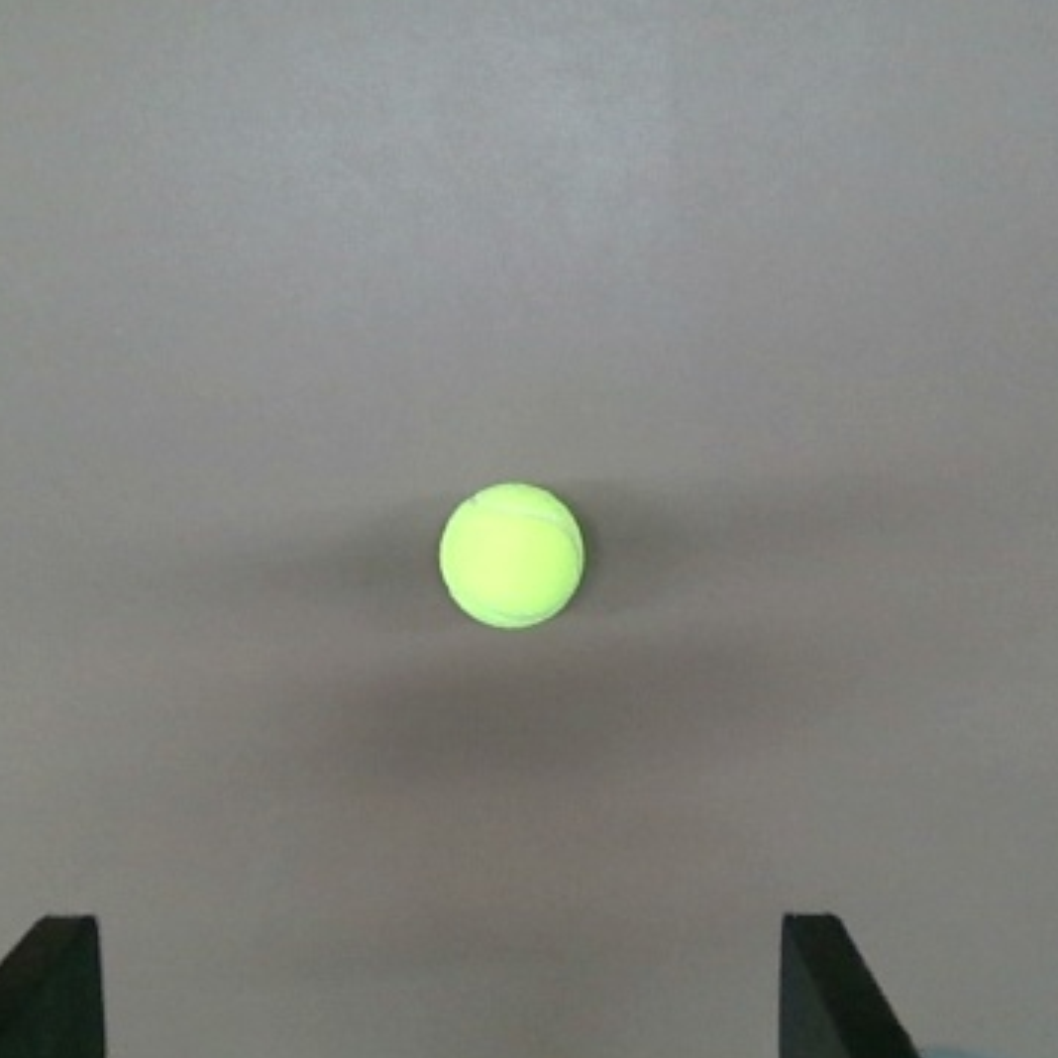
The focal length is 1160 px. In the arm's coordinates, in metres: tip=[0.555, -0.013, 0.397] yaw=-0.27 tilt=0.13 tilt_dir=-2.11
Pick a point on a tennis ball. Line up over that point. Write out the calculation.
Tennis ball: at (515, 560)
Where the gripper would land: (525, 457)
Error right in the picture ≈ -0.002 m
Error up in the picture ≈ -0.029 m
Picture right, in the arm's axes = (cos(yaw), sin(yaw)) = (cos(-0.27), sin(-0.27)) = (0.964, -0.267)
Picture up, in the arm's axes = (-sin(yaw), cos(yaw)) = (0.267, 0.964)
Move = error right × picture right + error up × picture up = -0.002 × (0.964, -0.267) + (-0.029) × (0.267, 0.964) = (-0.010, -0.027) m
Goal = tip + move = (0.555, -0.013) + (-0.010, -0.027) = (0.545, -0.040) m
Distance to move = √((-0.010)² + (-0.027)²) = 0.029 m
Already lined up (within 0.02 m)? 0.029 ≥ 0.02, so no
